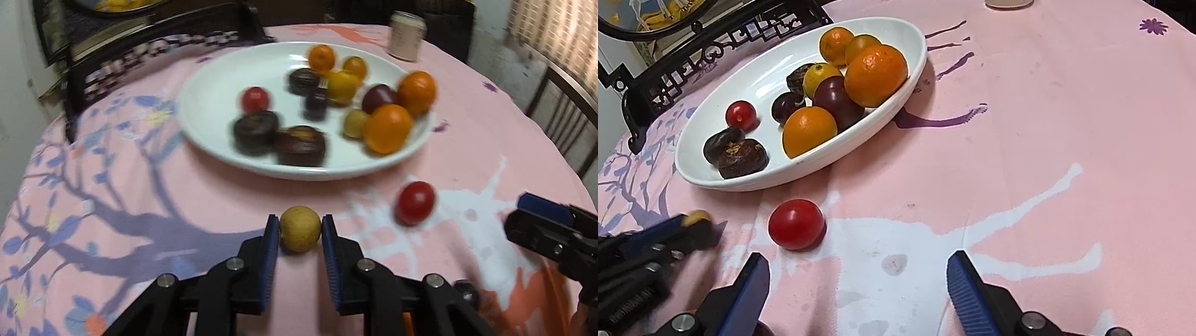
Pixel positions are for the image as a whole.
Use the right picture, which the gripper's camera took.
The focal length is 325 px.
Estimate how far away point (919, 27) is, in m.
0.35
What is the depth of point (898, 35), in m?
0.29
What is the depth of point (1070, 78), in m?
0.20
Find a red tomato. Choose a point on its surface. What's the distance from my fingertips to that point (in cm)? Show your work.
Where the fingertips would meet: pixel (863, 263), depth ≈ 12.9 cm
Red tomato: pixel (796, 223), depth ≈ 17.9 cm
Forward = object depth − fingertip depth = 17.9 − 12.9 = 5.0 cm
Right of the fingertips ≈ -3.7 cm
Down from the fingertips ≈ -0.9 cm
Straight-line distance = √(forward² + right² + down²) = √(5.0² + (-3.7)² + (-0.9)²) = 6.3 cm
